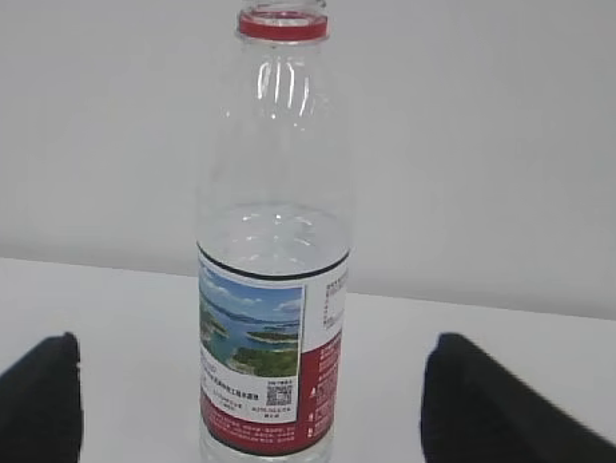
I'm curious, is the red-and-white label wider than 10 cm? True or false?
false
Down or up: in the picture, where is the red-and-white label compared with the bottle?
down
